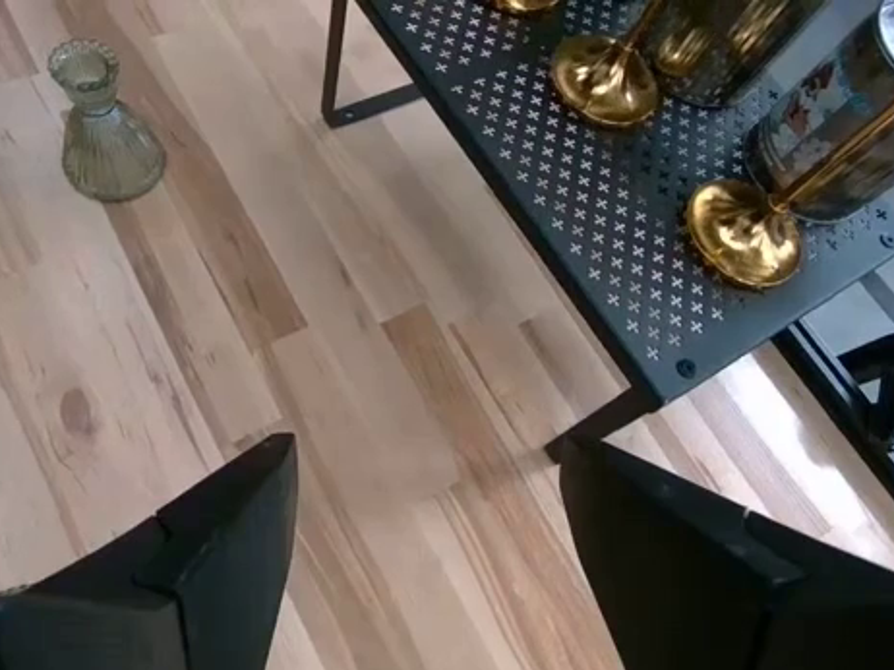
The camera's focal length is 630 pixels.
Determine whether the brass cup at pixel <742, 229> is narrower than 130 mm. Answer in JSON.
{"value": true}
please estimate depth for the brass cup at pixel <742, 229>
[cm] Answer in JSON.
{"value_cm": 33.3}
